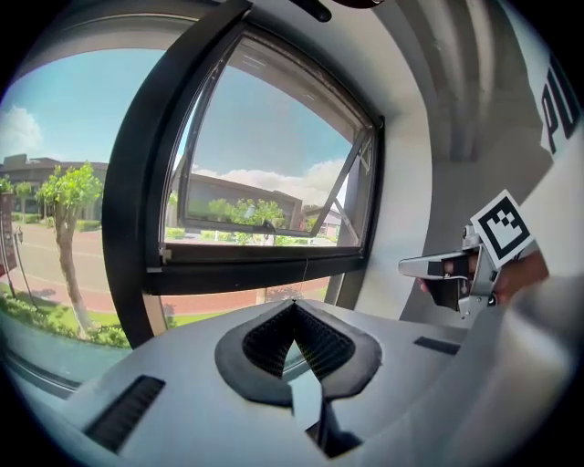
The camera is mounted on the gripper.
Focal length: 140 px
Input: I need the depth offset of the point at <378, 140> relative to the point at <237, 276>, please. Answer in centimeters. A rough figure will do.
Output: That's about 31 centimeters.
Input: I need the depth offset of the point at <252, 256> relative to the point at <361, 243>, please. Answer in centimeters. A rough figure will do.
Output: That's about -34 centimeters.
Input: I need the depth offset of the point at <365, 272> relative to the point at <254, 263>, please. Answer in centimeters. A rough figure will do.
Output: That's about 36 centimeters.
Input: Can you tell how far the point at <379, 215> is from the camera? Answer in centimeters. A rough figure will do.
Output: 67 centimeters or so.
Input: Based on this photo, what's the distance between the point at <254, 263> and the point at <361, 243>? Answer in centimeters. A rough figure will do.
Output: The distance is about 57 centimeters.
